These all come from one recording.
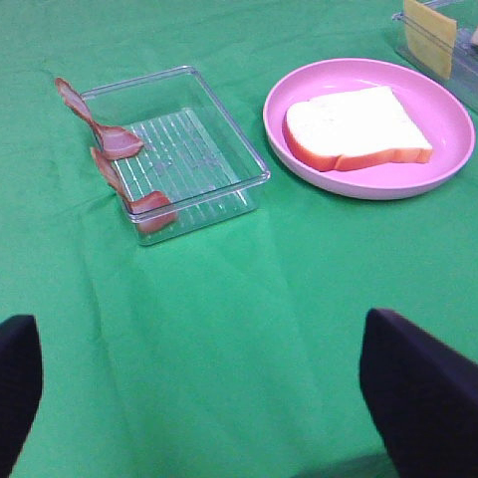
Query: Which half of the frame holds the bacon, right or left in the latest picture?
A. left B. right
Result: A. left
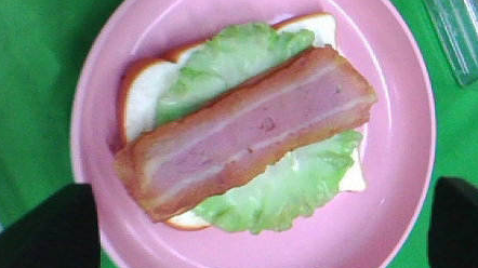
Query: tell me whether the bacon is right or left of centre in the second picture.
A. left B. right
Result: B. right
